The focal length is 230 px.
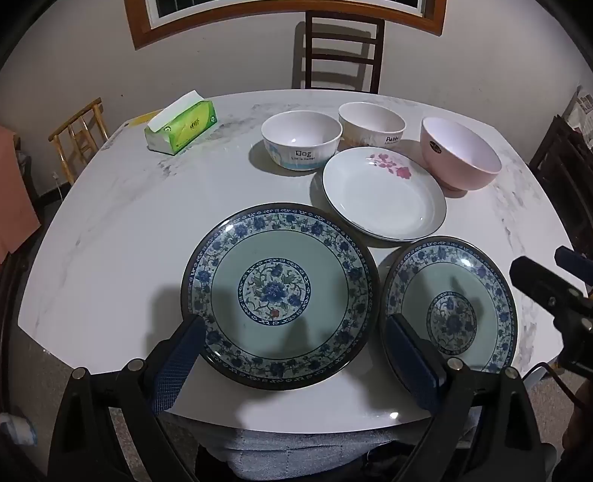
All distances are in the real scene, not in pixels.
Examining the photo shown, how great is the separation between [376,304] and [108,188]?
51.6cm

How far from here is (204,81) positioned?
2.964 ft

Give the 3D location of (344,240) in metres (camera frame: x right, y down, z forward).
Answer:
(0.052, 0.000, 0.245)

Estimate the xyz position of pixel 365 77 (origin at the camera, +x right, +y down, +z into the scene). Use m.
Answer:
(0.358, -0.852, 0.942)

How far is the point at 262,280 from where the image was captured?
234 mm

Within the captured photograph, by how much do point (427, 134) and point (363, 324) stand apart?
0.273m

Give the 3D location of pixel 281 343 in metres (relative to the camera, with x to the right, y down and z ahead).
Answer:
(-0.014, 0.094, 0.198)

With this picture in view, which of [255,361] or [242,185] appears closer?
[255,361]

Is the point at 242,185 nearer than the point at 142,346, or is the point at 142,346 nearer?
the point at 142,346

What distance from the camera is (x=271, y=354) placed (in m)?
0.191

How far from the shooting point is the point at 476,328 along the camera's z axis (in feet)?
0.626

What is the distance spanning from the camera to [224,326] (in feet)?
0.674

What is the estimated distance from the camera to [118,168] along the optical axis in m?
0.387

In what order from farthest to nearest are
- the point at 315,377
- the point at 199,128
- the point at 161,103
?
the point at 161,103 → the point at 199,128 → the point at 315,377

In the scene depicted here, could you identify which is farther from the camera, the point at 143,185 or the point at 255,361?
the point at 143,185

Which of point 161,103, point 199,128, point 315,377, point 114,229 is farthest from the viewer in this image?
point 161,103

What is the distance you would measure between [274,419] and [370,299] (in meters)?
0.145

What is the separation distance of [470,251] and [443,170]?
0.402ft

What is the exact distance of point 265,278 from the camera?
235 mm

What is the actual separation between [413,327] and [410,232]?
0.118 m

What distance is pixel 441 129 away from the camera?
1.025 feet

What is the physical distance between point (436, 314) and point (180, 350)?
23.8 cm

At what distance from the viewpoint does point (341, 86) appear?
0.994 metres
